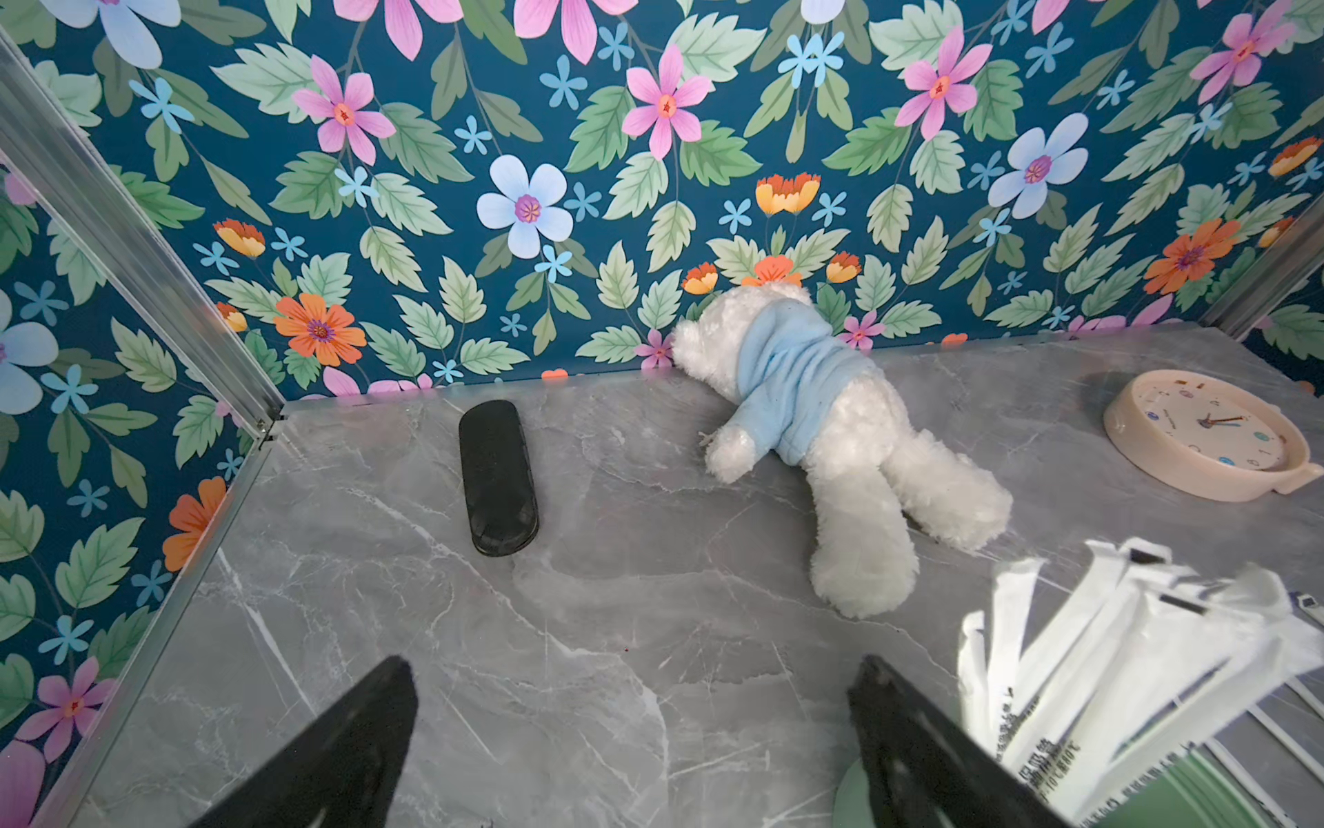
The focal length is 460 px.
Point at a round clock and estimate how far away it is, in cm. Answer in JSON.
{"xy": [1188, 426], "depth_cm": 42.9}
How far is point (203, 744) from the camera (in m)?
0.318
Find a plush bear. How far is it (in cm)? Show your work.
Location: (820, 409)
Edges: (701, 315), (912, 542)
Size in the image = sqrt((912 - 701)**2 + (542 - 315)**2) = 310 px
Actual size ~ 25.3 cm
Distance from the camera = focal length * actual size / size in the image = 460 * 25.3 / 310 = 37.5 cm
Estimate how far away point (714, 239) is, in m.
0.461
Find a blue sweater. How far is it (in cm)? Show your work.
Location: (797, 366)
Edges: (746, 431), (827, 322)
Size in the image = sqrt((827 - 746)**2 + (431 - 322)**2) = 136 px
Actual size ~ 11.2 cm
Distance from the camera = focal length * actual size / size in the image = 460 * 11.2 / 136 = 37.9 cm
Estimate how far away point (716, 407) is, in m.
0.512
